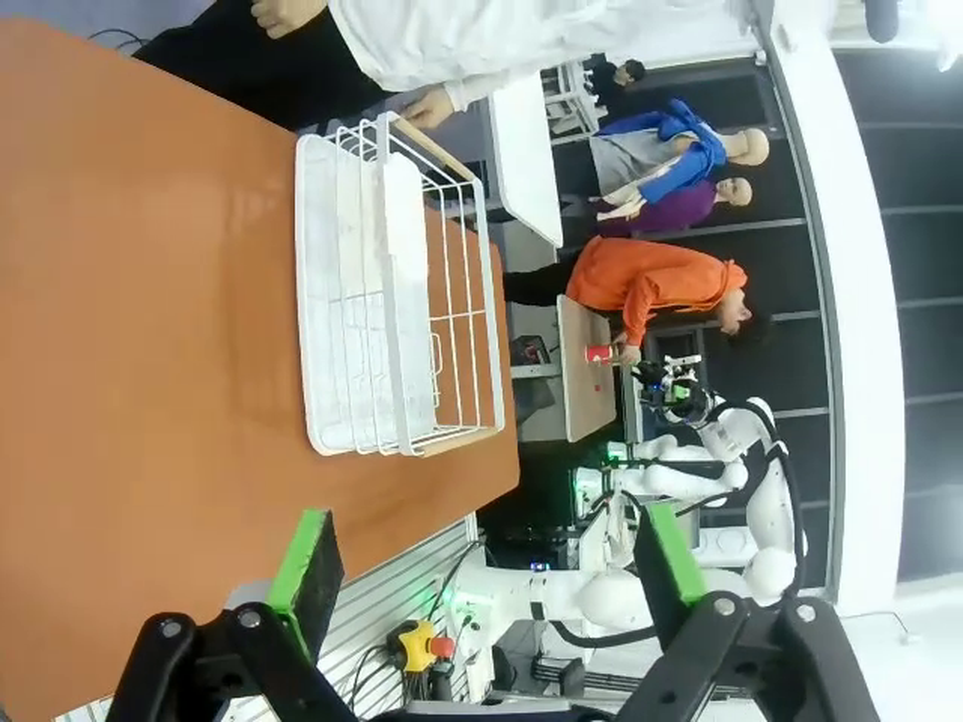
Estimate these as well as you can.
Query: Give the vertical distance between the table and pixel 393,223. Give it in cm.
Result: 14.3 centimetres
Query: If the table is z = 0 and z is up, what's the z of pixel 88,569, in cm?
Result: 0.0 centimetres
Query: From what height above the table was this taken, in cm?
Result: 44.5 centimetres
